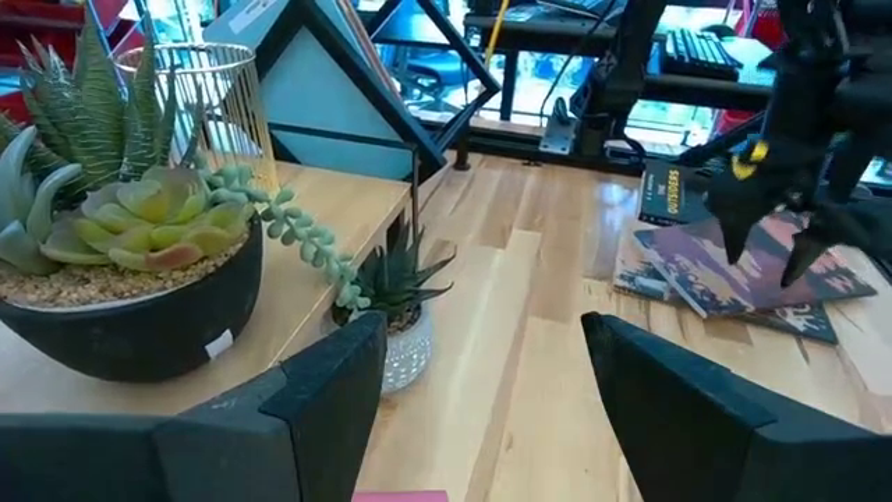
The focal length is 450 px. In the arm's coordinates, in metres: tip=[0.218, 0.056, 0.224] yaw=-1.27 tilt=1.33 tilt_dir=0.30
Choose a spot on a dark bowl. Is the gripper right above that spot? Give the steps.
Dark bowl: at (154, 338)
Where the gripper would land: below the picture
Error right in the picture ≈ -0.124 m
Error up in the picture ≈ 0.044 m
Picture right, in the arm's axes = (cos(yaw), sin(yaw)) = (cos(-1.27), sin(-1.27)) = (0.296, -0.955)
Picture up, in the arm's axes = (-sin(yaw), cos(yaw)) = (0.955, 0.296)
Move = error right × picture right + error up × picture up = -0.124 × (0.296, -0.955) + 0.044 × (0.955, 0.296) = (0.005, 0.131) m
Goal = tip + move = (0.218, 0.056) + (0.005, 0.131) = (0.223, 0.187) m
Distance to move = √(0.005² + 0.131²) = 0.131 m
Lined up (within 0.02 m)? 0.131 ≥ 0.02, so no
